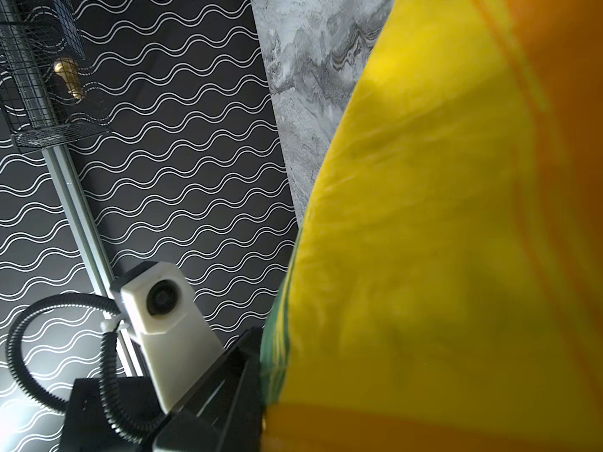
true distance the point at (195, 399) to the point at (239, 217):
44.0 cm
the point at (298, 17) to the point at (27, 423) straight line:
81.6 cm
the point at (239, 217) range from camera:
57.9 cm
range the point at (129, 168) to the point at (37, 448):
56.4 cm
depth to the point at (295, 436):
6.7 cm
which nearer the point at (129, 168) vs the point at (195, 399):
the point at (195, 399)
